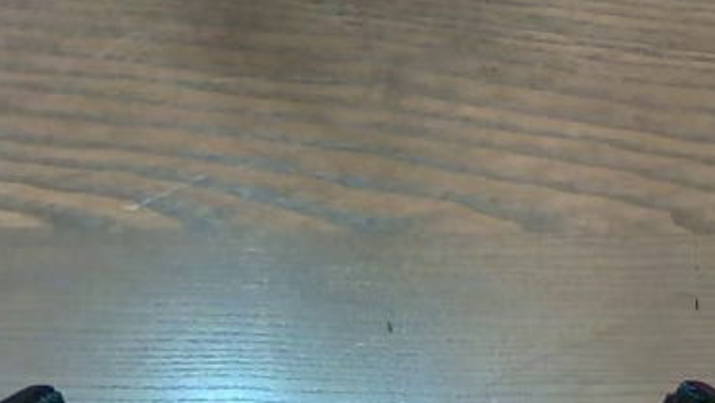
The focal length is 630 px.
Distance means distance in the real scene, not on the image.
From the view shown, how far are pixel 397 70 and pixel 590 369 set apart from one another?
17.6 cm

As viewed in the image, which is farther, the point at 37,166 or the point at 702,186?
the point at 702,186

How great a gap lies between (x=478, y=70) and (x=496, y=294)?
110 mm

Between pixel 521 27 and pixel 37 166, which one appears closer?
pixel 37 166

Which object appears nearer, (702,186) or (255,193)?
(255,193)

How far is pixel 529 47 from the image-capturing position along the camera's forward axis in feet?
1.009

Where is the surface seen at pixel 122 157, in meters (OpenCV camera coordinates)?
(-0.107, -0.020, 0.287)

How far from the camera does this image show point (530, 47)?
0.308m

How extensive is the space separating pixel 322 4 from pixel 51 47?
0.411 ft

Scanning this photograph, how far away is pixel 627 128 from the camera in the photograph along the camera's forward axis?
31.3 cm

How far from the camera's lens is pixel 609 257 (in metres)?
0.312

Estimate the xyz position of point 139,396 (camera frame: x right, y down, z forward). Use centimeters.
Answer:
(-9.9, 8.9, 28.8)

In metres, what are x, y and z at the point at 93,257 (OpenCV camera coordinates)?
(-0.120, 0.025, 0.285)

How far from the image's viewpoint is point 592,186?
0.311 metres

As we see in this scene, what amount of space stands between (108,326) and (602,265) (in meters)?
0.238

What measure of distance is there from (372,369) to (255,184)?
10.4 cm

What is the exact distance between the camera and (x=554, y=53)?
0.309 m

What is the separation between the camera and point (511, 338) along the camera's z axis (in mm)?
306

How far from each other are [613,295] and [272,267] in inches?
6.69

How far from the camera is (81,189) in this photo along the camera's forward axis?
0.285 meters

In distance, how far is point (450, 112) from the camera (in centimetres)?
30.3
